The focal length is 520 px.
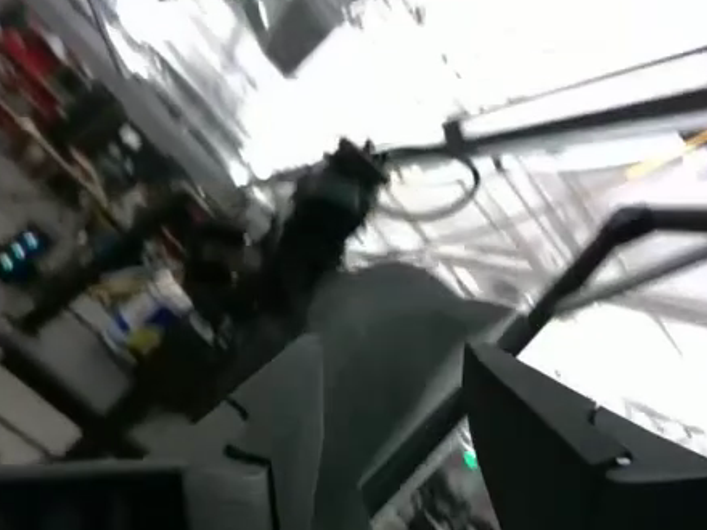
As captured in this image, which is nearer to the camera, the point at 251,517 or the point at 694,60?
the point at 251,517

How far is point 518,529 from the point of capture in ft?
0.262

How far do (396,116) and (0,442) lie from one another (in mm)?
2736

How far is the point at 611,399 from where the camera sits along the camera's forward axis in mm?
3767

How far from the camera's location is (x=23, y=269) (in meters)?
3.678

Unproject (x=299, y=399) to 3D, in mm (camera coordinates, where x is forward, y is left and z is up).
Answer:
(77, 8, -20)

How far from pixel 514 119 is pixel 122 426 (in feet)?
5.296

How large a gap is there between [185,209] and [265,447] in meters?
1.022

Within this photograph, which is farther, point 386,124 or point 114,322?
point 386,124

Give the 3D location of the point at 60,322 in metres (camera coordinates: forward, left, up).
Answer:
(1.105, 0.628, -0.122)

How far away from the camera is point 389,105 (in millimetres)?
3312

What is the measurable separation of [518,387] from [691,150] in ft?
7.546

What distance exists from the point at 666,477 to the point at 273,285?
363 millimetres

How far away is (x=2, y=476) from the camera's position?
0.035 meters

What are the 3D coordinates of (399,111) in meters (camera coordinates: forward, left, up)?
(3.290, -0.288, 0.967)

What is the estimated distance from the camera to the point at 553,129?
165.4 centimetres

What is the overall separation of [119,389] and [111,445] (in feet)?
1.627

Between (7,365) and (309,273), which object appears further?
(7,365)

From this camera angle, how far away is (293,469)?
0.237 ft

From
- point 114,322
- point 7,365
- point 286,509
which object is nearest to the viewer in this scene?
point 286,509

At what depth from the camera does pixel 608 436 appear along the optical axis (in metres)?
0.066

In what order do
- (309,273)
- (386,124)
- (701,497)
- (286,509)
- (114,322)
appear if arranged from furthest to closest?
(386,124) → (114,322) → (309,273) → (286,509) → (701,497)

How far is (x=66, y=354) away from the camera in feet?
3.290
